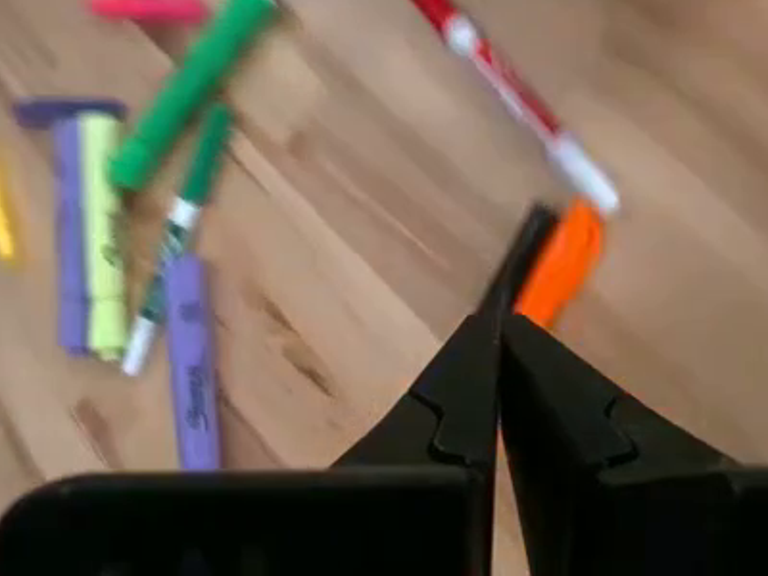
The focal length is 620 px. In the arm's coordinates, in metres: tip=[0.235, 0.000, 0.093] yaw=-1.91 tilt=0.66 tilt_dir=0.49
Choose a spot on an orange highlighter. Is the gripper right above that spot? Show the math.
Orange highlighter: pixel (569, 256)
Where the gripper would land: (638, 306)
Gap right in the image ≈ -0.021 m
Gap up in the image ≈ 0.017 m
Image right, in the arm's axes = (cos(yaw), sin(yaw)) = (cos(-1.91), sin(-1.91)) = (-0.333, -0.943)
Image up, in the arm's axes = (-sin(yaw), cos(yaw)) = (0.943, -0.333)
Move = gap right · image right + gap up · image up = -0.021 · (-0.333, -0.943) + 0.017 · (0.943, -0.333) = (0.023, 0.014) m
Target = tip + move = (0.235, 0.000) + (0.023, 0.014) = (0.258, 0.014) m
Distance to move = √(0.023² + 0.014²) = 0.027 m
Lined up (within 0.02 m)? 0.027 ≥ 0.02, so no
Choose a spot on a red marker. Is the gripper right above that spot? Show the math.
Red marker: pixel (465, 41)
Where the gripper would land: (638, 306)
Gap right in the image ≈ -0.060 m
Gap up in the image ≈ 0.099 m
Image right, in the arm's axes = (cos(yaw), sin(yaw)) = (cos(-1.91), sin(-1.91)) = (-0.333, -0.943)
Image up, in the arm's axes = (-sin(yaw), cos(yaw)) = (0.943, -0.333)
Move = gap right · image right + gap up · image up = -0.060 · (-0.333, -0.943) + 0.099 · (0.943, -0.333) = (0.113, 0.024) m
Target = tip + move = (0.235, 0.000) + (0.113, 0.024) = (0.348, 0.024) m
Distance to move = √(0.113² + 0.024²) = 0.116 m
Lined up (within 0.02 m)? 0.116 ≥ 0.02, so no
